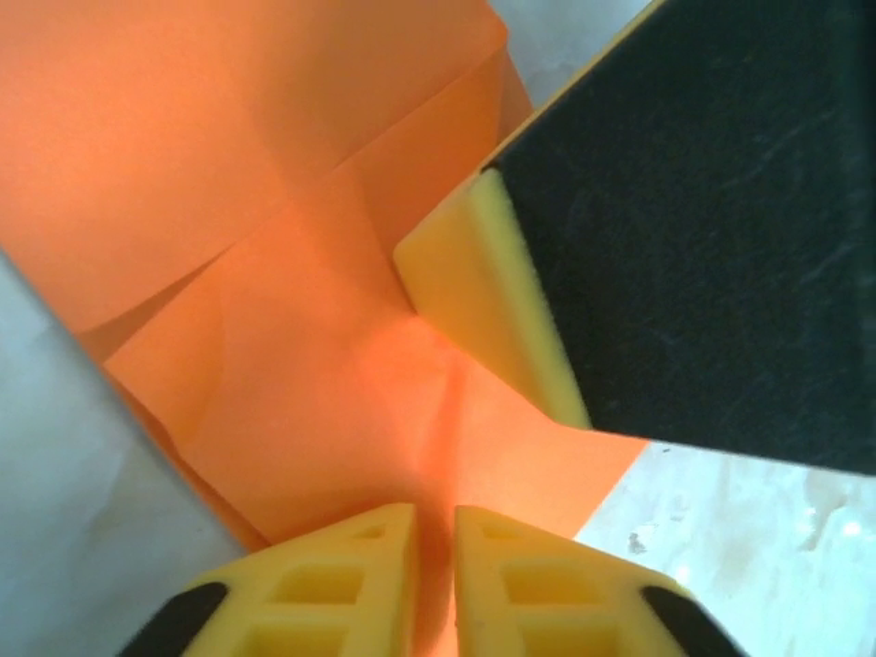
Would you say the orange paper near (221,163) is less than 0.03 m from the gripper's fingertips? -> No
